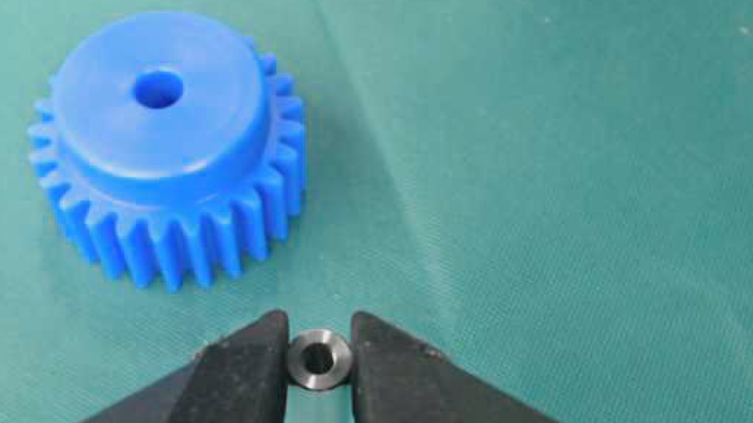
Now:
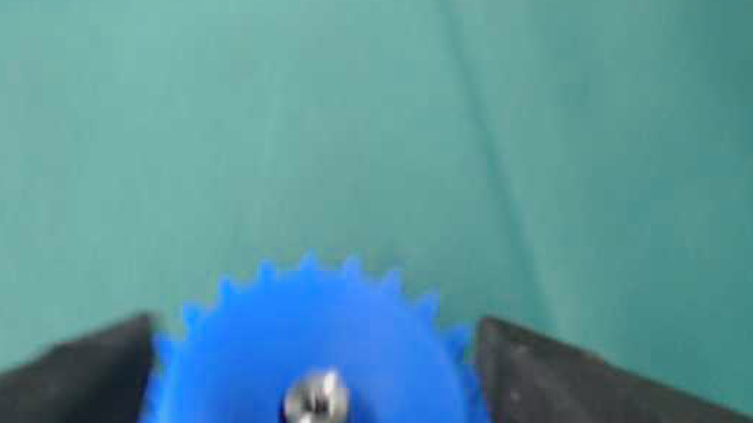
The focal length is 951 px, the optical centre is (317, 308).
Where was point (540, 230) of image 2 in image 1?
[341, 21]
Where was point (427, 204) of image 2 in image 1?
[258, 10]
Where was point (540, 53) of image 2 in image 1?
out of view
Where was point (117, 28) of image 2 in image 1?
out of view
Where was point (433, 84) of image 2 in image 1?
out of view
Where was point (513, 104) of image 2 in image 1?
out of view
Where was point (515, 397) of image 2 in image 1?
on the gripper
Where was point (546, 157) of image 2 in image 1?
out of view
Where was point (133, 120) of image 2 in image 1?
out of view
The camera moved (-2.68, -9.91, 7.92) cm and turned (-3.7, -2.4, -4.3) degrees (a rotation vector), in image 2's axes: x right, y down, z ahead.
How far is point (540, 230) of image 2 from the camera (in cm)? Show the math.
In image 1: (341, 21)
Lens distortion: small
Without the rotation = (341, 21) rotated by (3.7, 2.4, 4.3) degrees = (406, -44)
Disparity in y = -44 - 230 = -274 px
Pixels from centre = -44 - 308 = -352 px
Depth = (focal length × move down - pixels from centre × move ahead) / disparity = (951 × (-9.91) - (-352) × 7.92) / (-274) = (-9424.41 - (-2787.84)) / (-274) = -6636.57 / (-274) = 24.2 cm
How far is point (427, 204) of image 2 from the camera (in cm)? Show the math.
In image 1: (258, 10)
Lens distortion: small
Without the rotation = (258, 10) rotated by (3.7, 2.4, 4.3) degrees = (322, -61)
Disparity in y = -61 - 204 = -265 px
Pixels from centre = -61 - 308 = -369 px
Depth = (focal length × move down - pixels from centre × move ahead) / disparity = (951 × (-9.91) - (-369) × 7.92) / (-265) = (-9424.41 - (-2922.48)) / (-265) = -6501.93 / (-265) = 24.5 cm
